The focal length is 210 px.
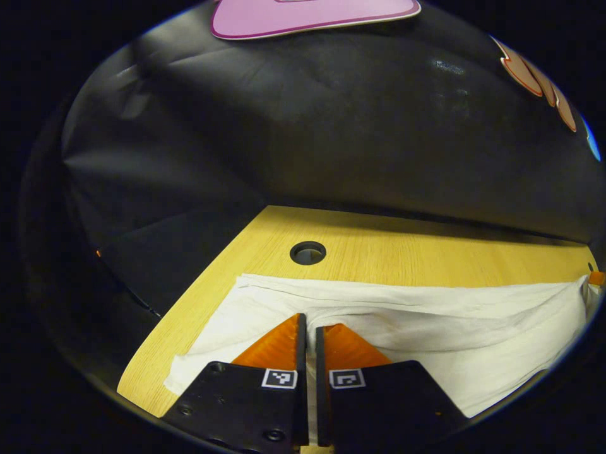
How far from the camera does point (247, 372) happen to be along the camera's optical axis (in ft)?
0.230

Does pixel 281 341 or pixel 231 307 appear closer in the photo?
pixel 281 341

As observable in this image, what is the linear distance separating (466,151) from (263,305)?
32.8cm

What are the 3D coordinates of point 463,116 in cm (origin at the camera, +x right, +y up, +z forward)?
(19.2, 15.6, 15.0)

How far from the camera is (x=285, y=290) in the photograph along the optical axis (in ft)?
0.669

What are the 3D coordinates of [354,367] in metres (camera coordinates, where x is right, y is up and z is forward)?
(0.026, -0.086, 0.081)

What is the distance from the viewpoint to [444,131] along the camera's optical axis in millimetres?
178

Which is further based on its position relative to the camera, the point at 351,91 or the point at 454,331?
the point at 351,91

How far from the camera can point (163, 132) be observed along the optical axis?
281mm

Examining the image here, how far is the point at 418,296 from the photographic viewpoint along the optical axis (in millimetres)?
169

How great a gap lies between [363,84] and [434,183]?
182 millimetres

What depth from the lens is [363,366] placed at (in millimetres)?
81

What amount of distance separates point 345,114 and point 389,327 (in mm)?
272

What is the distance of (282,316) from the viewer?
0.590 ft

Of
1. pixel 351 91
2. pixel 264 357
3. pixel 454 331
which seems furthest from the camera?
pixel 351 91

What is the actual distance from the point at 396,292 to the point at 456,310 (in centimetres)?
7.3

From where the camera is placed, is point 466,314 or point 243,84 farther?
point 243,84

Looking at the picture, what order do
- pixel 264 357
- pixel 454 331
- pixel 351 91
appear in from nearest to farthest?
1. pixel 264 357
2. pixel 454 331
3. pixel 351 91

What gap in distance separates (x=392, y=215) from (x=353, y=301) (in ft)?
0.673

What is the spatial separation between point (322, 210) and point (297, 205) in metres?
0.050

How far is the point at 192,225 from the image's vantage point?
0.396 metres

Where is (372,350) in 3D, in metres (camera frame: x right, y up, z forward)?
(0.040, -0.083, 0.093)

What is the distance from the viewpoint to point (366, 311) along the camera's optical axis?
0.165 metres
